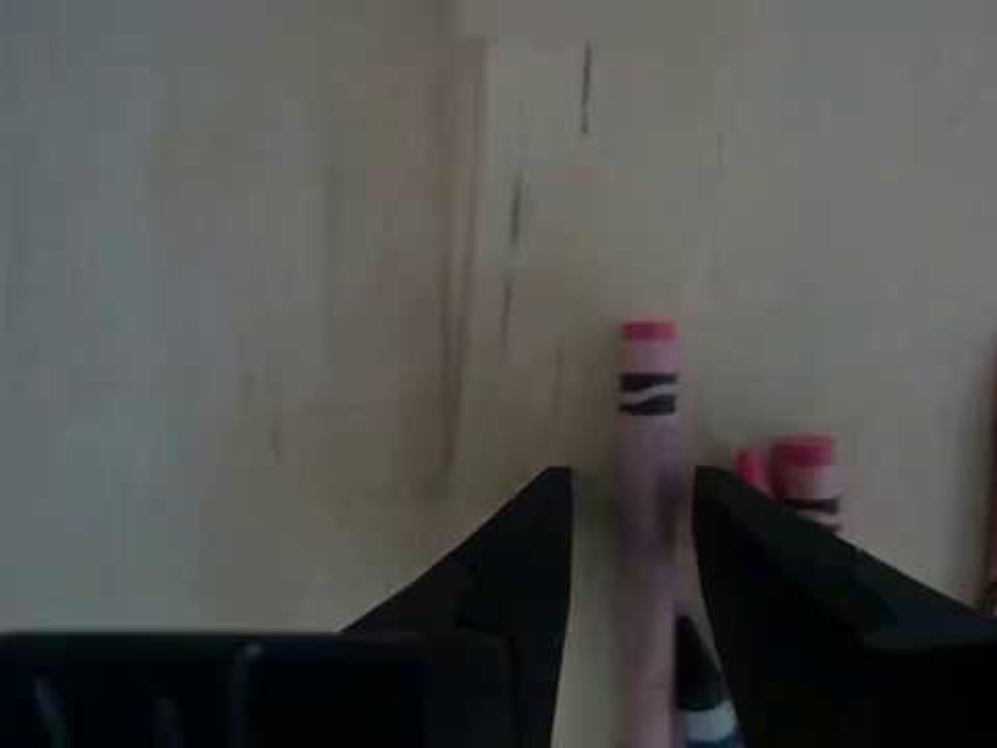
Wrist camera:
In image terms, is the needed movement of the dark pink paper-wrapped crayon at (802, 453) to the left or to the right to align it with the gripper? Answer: left
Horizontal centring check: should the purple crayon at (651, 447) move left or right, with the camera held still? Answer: left
